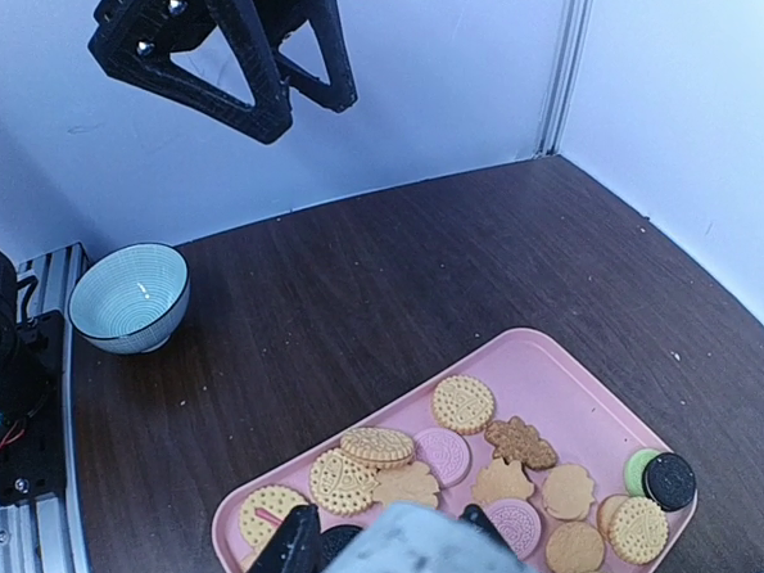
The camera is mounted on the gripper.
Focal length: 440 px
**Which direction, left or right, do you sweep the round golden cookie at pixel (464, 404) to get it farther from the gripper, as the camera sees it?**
Right

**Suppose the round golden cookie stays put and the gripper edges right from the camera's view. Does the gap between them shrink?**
Yes

